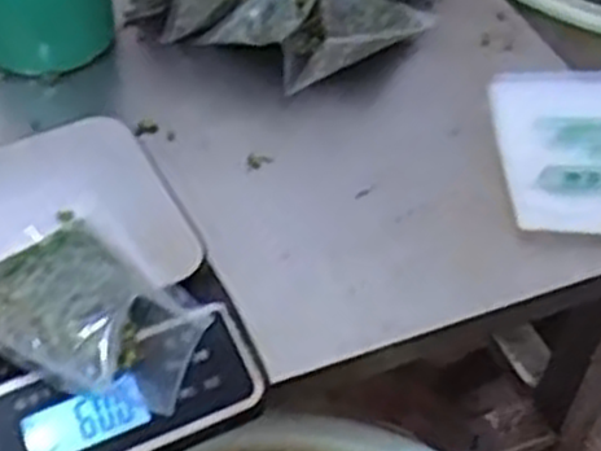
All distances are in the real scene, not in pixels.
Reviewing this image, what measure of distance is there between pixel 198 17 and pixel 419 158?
0.644 feet

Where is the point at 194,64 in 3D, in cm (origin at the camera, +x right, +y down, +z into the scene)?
(-7.9, -12.0, 74.8)

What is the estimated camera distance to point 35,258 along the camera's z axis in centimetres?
49.8

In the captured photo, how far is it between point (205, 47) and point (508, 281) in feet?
0.962

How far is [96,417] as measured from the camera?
507 mm

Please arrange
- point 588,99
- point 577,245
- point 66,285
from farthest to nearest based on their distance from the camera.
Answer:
point 588,99
point 577,245
point 66,285

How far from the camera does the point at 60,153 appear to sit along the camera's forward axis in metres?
0.588

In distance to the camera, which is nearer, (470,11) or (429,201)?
(429,201)

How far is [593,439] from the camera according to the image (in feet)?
3.411

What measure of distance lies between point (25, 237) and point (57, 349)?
0.107 metres

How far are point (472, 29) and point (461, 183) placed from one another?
171 millimetres

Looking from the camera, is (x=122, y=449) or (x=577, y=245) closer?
(x=122, y=449)

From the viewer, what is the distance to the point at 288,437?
648 mm

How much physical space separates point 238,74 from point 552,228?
0.844 feet

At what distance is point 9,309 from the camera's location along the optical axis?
0.479m

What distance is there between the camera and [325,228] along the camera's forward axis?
2.055ft

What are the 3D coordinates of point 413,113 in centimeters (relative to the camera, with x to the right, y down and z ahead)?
(7.9, -7.8, 70.5)

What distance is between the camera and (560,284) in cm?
60.0

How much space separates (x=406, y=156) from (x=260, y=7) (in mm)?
140

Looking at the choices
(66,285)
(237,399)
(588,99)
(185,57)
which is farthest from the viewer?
(185,57)

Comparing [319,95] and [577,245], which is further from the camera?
[319,95]

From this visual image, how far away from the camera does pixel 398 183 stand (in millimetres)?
657

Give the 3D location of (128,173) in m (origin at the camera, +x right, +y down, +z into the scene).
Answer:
(-0.099, -0.030, 0.578)
